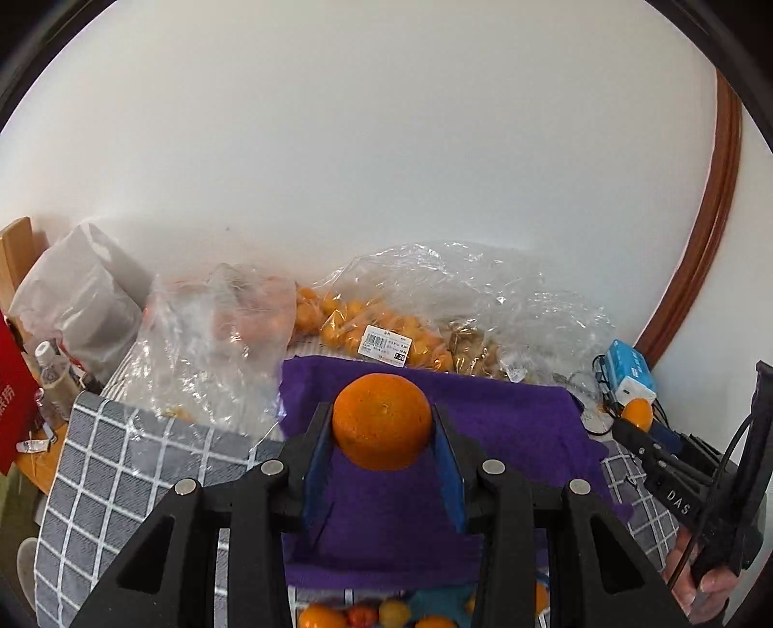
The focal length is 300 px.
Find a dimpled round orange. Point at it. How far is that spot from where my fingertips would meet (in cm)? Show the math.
Where the fingertips would meet: at (381, 412), depth: about 13.1 cm
Dimpled round orange: at (382, 428), depth: about 10.1 cm
Forward = object depth - fingertip depth = 10.1 - 13.1 = -3.0 cm
Right of the fingertips: about 0.0 cm
Down from the fingertips: about -0.2 cm
Total distance = sqrt(forward^2 + right^2 + down^2) = sqrt((-3.0)^2 + 0.0^2 + (-0.2)^2) = 3.0 cm
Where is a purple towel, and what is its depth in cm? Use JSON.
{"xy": [508, 425], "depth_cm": 31.5}
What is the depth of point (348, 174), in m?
0.334
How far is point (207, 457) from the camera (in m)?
0.208
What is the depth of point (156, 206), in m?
0.326
